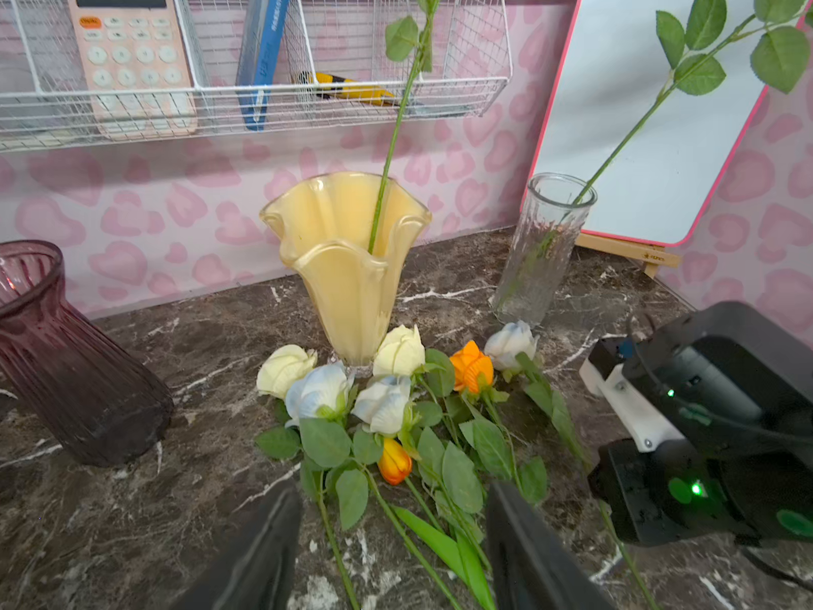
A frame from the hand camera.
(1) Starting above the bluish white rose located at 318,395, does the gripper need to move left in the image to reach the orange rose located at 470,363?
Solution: No.
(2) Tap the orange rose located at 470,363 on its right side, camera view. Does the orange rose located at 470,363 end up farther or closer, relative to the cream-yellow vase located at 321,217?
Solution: Closer.
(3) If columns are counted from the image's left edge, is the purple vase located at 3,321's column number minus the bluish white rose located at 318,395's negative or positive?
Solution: Negative.
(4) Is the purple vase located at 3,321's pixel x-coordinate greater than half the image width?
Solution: No.
